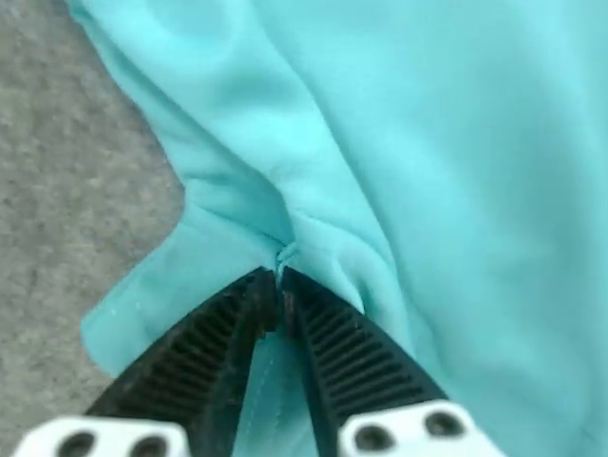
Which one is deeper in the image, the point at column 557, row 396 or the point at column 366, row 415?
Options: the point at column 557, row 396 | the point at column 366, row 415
the point at column 557, row 396

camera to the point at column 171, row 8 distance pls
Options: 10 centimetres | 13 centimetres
10 centimetres

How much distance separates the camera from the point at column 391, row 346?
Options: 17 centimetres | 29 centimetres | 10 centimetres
10 centimetres

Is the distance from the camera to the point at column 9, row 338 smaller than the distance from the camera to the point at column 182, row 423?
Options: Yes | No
No

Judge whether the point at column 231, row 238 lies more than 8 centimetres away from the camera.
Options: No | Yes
Yes

